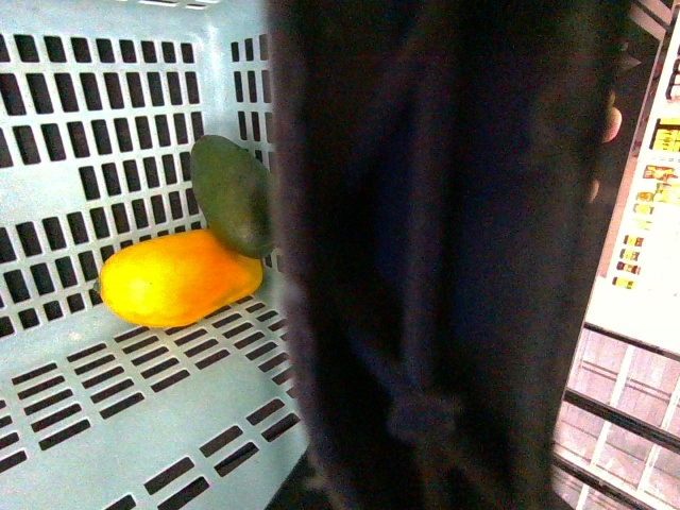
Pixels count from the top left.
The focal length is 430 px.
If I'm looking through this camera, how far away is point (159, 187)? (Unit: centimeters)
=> ~30.2 cm.
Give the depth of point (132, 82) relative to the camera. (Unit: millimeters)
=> ~270 mm.
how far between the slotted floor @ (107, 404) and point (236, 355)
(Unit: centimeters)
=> ~8.1 cm.
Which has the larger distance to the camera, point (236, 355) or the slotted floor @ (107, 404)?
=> Point (236, 355).
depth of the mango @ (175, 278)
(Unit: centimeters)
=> ~28.0 cm.
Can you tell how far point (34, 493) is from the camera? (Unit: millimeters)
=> ~199 mm.
